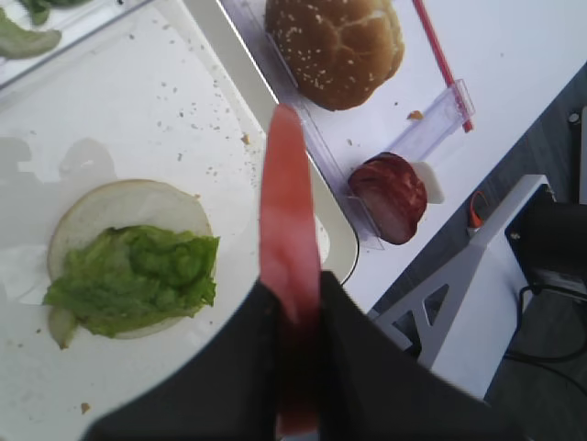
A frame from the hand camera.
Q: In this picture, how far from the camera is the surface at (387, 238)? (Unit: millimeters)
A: about 339mm
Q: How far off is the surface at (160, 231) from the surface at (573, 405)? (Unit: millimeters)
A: about 2441mm
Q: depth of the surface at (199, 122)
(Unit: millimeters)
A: about 291mm
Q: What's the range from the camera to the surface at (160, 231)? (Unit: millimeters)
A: about 263mm
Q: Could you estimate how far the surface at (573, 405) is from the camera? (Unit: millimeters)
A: about 2069mm
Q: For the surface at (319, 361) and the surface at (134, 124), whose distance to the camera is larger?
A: the surface at (134, 124)
